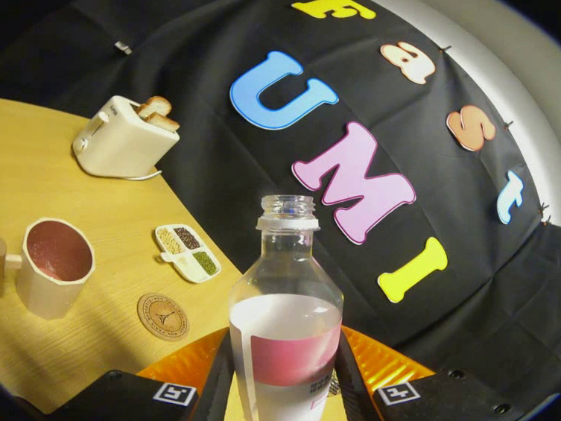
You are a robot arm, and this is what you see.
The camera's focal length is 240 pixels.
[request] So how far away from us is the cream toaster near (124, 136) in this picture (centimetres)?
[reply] 38.1 cm
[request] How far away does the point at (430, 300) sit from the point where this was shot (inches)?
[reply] 29.7 in
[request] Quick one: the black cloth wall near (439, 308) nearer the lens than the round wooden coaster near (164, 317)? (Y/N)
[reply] N
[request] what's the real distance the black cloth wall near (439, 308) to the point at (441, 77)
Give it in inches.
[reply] 43.6 in
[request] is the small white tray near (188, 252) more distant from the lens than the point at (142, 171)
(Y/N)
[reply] N
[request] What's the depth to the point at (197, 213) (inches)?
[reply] 31.0 in
